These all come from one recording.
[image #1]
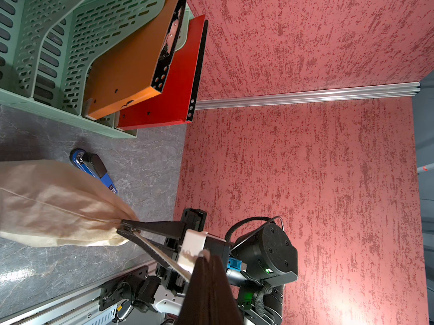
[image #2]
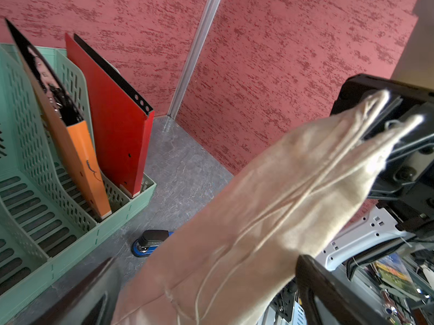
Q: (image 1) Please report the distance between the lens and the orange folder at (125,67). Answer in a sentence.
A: It's 32.5 cm away.
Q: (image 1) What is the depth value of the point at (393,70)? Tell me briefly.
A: 65.6 cm or so.
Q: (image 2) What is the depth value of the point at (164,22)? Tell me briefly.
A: Around 60.3 cm.
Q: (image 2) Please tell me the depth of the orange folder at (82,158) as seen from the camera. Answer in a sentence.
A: That's 21.8 cm.
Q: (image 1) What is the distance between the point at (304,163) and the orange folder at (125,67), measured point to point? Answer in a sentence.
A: The distance is about 74.2 cm.
